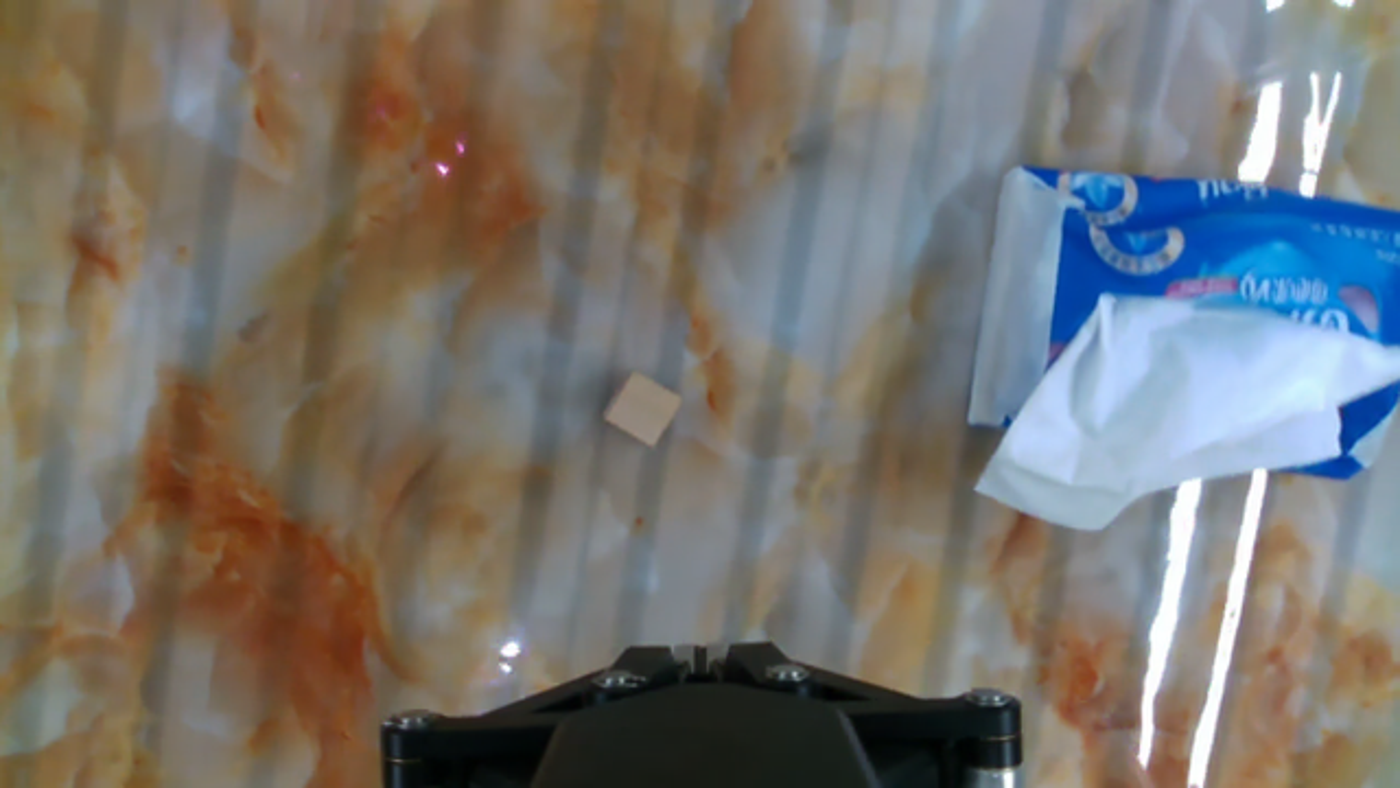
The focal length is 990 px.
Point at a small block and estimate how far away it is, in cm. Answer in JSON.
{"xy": [644, 406], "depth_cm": 34.1}
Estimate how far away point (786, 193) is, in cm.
36.0
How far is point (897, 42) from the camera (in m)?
0.360
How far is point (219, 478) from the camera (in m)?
0.344
